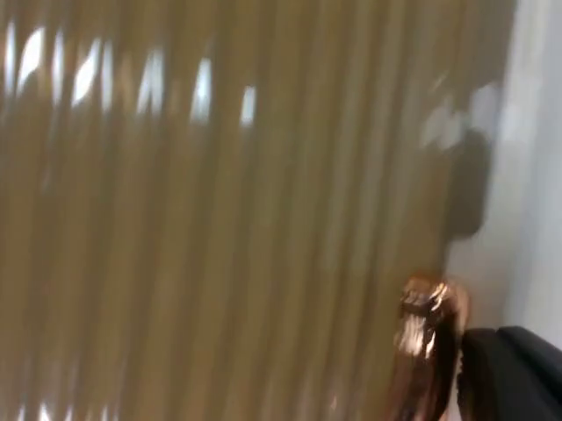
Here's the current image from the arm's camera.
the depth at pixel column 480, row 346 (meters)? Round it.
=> The estimated depth of pixel column 480, row 346 from the camera is 0.11 m.
